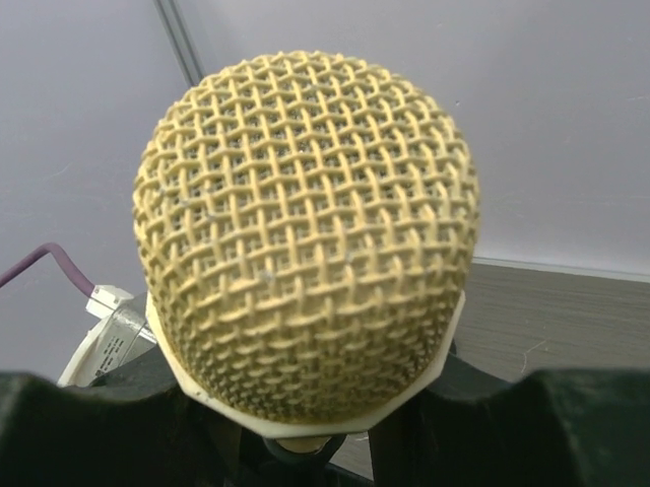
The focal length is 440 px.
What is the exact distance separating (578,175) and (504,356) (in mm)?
250

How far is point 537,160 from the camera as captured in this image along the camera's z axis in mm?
570

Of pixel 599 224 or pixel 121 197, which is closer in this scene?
pixel 599 224

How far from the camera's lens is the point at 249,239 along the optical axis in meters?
0.06

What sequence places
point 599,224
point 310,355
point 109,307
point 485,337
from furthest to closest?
point 599,224
point 485,337
point 109,307
point 310,355

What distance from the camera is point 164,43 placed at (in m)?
0.77

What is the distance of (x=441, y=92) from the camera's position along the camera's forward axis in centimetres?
59.3

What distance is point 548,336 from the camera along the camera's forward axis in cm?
49.0

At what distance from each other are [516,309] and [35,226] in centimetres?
67.9

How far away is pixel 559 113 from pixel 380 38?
0.25 metres

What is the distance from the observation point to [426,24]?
0.56 metres

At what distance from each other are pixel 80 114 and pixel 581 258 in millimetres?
763

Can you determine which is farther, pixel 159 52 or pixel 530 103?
pixel 159 52

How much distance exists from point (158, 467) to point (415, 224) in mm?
51

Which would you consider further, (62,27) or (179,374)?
(62,27)

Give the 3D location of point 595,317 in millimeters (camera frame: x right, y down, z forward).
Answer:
(303, 83, 496)

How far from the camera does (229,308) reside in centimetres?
6.3

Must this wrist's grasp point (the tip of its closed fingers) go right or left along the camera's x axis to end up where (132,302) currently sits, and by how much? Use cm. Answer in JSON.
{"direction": "left", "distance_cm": 7.6}

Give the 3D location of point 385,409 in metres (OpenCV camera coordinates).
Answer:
(0.011, 0.029, 0.077)

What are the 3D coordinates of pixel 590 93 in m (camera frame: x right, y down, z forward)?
(0.298, -0.168, 0.498)

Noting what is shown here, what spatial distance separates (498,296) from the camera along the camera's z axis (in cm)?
56.6

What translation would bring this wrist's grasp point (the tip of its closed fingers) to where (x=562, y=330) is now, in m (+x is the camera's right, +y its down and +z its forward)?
(0.271, 0.077, 0.343)

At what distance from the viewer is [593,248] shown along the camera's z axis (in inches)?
23.16

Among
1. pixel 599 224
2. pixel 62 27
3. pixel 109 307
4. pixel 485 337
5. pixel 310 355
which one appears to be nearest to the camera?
pixel 310 355

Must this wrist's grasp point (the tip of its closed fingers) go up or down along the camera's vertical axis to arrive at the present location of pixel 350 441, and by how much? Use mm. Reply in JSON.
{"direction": "down", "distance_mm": 183}

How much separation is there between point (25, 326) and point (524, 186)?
29.34 inches

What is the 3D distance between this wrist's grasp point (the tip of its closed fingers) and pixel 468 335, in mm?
424
